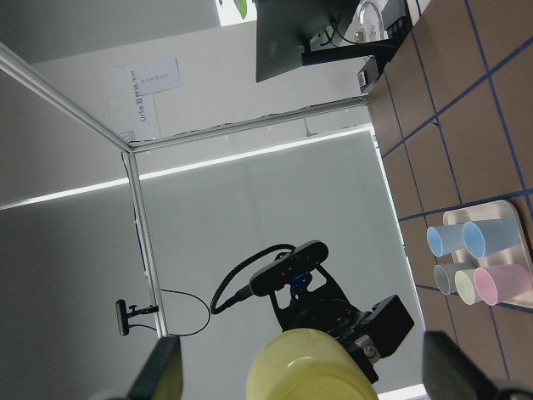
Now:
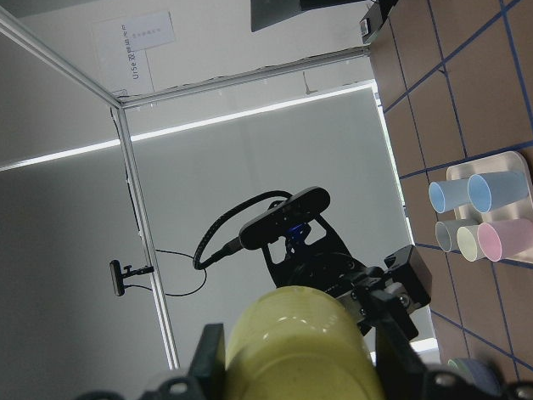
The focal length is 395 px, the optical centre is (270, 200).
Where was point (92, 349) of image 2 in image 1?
[91, 390]
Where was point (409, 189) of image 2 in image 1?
[408, 231]
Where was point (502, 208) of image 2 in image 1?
[496, 254]
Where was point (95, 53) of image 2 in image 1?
[105, 96]
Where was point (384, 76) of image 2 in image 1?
[381, 124]
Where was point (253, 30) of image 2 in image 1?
[258, 80]
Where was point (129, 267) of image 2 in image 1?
[134, 307]
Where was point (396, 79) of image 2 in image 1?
[393, 128]
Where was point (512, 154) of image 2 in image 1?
[503, 203]
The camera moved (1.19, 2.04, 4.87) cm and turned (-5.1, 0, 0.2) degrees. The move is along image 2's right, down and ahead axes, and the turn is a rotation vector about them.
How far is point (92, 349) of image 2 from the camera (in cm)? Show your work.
In image 1: (91, 390)
Lens distortion: small
With the camera's turn undone = (91, 390) rotated by (5.1, 0, -0.2) degrees = (98, 349)
Parallax in x = 98 - 92 = 6 px, too small to triangulate
Depth: about 245.5 cm
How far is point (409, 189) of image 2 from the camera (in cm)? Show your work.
In image 1: (408, 231)
Lens distortion: small
With the camera's turn undone = (408, 231) rotated by (5.1, 0, -0.2) degrees = (408, 195)
Parallax in y = 195 - 189 = 6 px, too small to triangulate
Depth: about 132.9 cm
